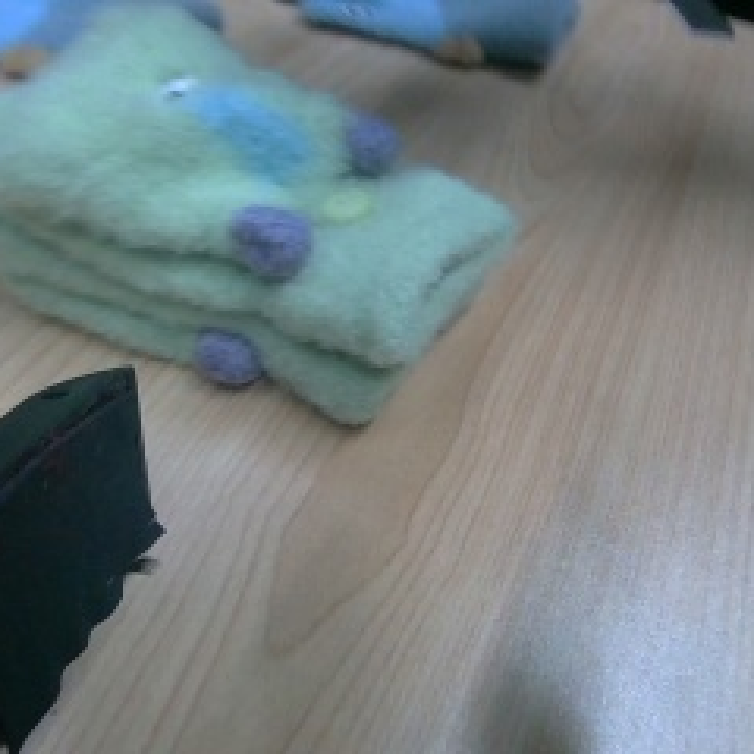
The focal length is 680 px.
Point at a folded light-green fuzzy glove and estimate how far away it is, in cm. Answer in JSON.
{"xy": [234, 237], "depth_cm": 13.6}
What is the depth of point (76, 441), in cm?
7.7
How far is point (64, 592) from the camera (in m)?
0.075
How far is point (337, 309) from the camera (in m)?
0.137
